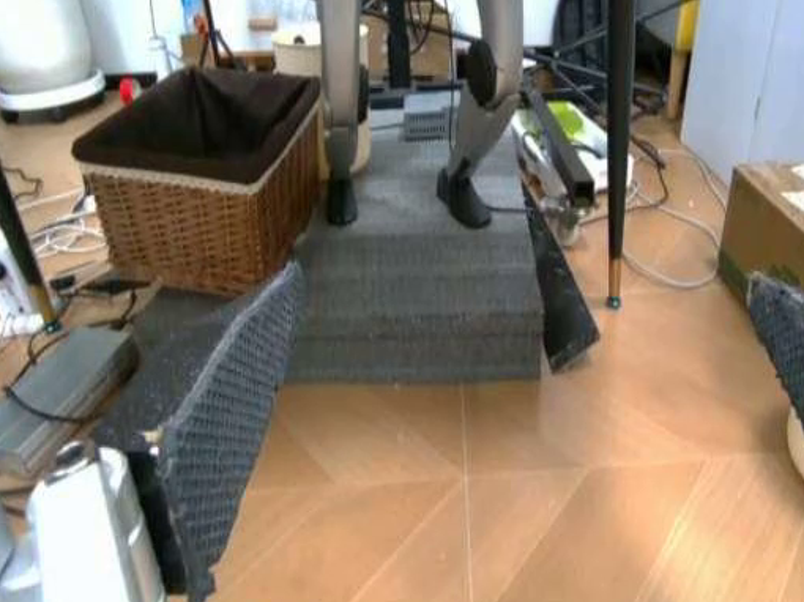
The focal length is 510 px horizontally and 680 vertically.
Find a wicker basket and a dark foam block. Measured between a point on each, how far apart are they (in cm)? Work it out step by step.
Wicker basket: at (201, 185), depth ≈ 93.2 cm
Dark foam block: at (418, 286), depth ≈ 106.3 cm
Difference across the image ≈ 40.9 cm
Depth difference = 106.3 - 93.2 = 13.1 cm
Straight-line distance = √(difference across the image² + depth difference²) = √(40.9² + 13.1²) = 42.9 cm
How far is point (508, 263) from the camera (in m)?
1.107
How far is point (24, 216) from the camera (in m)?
1.631
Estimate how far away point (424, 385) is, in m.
1.022
